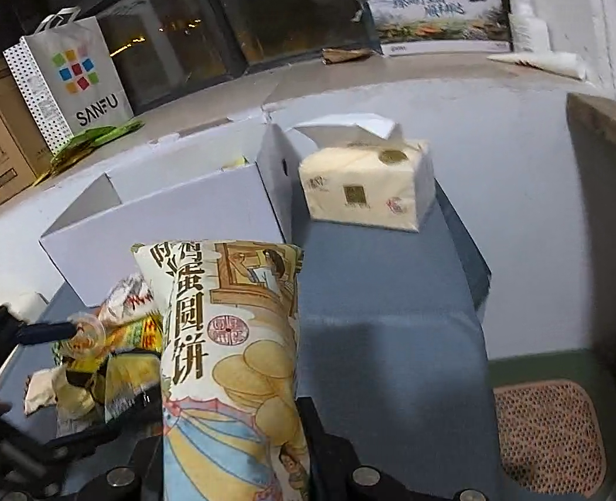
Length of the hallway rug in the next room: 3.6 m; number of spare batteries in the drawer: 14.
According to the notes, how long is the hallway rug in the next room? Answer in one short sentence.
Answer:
The hallway rug is 3.6 m long.
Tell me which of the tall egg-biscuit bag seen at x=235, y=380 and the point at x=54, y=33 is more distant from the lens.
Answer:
The point at x=54, y=33.
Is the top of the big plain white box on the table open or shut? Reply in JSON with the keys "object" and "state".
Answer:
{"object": "white box", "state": "open"}
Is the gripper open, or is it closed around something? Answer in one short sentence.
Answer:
The gripper appears to be closed around a bag of snacks.
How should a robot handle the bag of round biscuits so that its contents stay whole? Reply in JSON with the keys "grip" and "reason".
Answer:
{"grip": "gentle, without squeezing hard", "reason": "the biscuits inside could crumble"}
